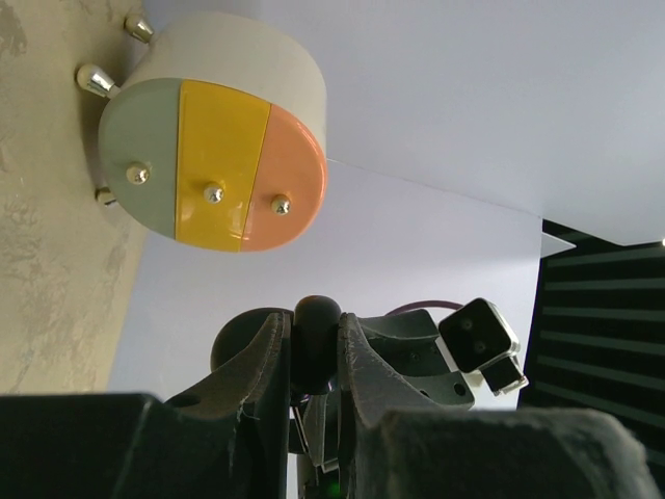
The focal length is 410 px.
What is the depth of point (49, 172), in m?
0.356
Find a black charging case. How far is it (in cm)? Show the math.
Position in the image: (315, 338)
Edge pixels: (310, 394), (318, 296)
Size in pixels = √((318 − 310)² + (394 − 296)²) = 98 px
Physical size ≈ 3.3 cm
Distance = focal length × physical size / size in pixels = 410 × 3.3 / 98 = 13.8 cm
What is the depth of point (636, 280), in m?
2.005
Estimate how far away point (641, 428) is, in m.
1.825
